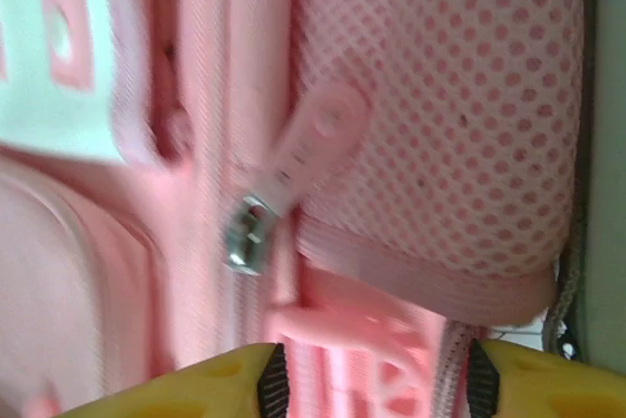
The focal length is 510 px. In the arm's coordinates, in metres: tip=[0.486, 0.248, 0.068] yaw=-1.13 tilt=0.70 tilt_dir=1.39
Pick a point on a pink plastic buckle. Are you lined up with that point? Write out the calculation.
Pink plastic buckle: at (342, 379)
Where the gripper would land, going straight down: (402, 347)
Error right in the picture ≈ -0.015 m
Error up in the picture ≈ -0.010 m
Picture right, in the arm's axes = (cos(yaw), sin(yaw)) = (cos(-1.13), sin(-1.13)) = (0.427, -0.904)
Picture up, in the arm's axes = (-sin(yaw), cos(yaw)) = (0.904, 0.427)
Move = error right × picture right + error up × picture up = -0.015 × (0.427, -0.904) + (-0.010) × (0.904, 0.427) = (-0.015, 0.009) m
Goal = tip + move = (0.486, 0.248) + (-0.015, 0.009) = (0.471, 0.257) m
Length of the move = √((-0.015)² + 0.009²) = 0.017 m
Lined up (within 0.02 m)? 0.017 < 0.02, so yes
